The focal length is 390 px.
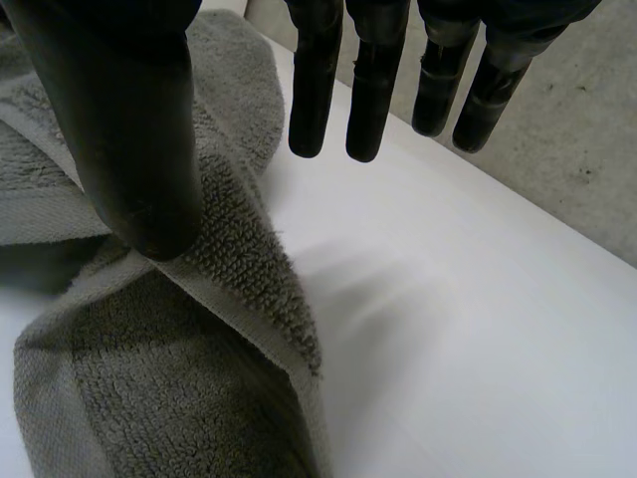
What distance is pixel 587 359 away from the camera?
0.340 meters

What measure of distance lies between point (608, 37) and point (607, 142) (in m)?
0.138

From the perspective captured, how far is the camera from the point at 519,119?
0.602 m

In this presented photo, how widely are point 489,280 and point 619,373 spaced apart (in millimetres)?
131

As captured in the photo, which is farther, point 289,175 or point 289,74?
point 289,74

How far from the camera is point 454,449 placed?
23.4cm

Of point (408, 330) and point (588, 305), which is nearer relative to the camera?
point (408, 330)

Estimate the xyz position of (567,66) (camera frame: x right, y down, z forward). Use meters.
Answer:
(0.358, -0.240, 0.550)

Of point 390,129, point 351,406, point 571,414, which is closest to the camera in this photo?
point 351,406

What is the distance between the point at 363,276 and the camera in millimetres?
320

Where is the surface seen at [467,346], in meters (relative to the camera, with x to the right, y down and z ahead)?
(0.117, 0.085, 0.301)

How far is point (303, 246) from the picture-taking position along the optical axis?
0.322 m

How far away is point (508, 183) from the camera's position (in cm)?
62.9

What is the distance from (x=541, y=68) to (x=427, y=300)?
1.495 feet

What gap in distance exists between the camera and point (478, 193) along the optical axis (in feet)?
1.817

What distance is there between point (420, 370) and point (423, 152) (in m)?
0.413

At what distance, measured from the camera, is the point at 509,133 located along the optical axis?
0.615 meters

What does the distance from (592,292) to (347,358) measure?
34.5cm

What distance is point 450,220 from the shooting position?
0.449m

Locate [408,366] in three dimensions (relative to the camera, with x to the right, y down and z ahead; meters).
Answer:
(0.064, 0.090, 0.268)

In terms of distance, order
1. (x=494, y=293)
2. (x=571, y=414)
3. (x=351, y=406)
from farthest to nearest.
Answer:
1. (x=494, y=293)
2. (x=571, y=414)
3. (x=351, y=406)

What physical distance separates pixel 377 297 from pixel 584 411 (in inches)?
6.92

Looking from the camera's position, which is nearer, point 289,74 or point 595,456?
point 595,456
